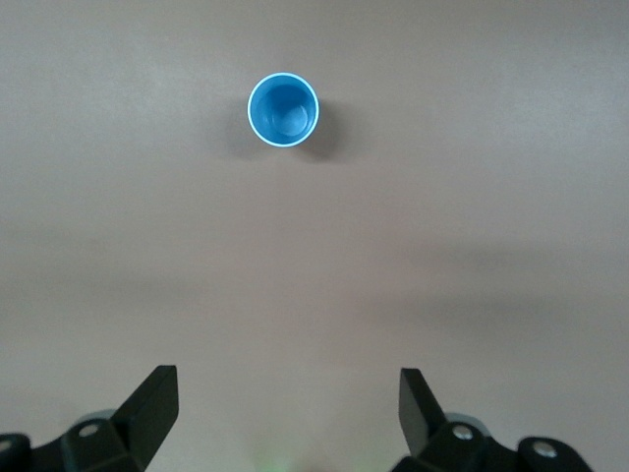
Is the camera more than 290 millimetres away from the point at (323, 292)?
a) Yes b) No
a
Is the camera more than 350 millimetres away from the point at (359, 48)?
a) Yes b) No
a
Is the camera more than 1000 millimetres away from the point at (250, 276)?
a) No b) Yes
a
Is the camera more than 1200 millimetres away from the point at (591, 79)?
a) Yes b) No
b
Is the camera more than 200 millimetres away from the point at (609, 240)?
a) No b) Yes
b
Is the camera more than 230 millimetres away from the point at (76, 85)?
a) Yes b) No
a
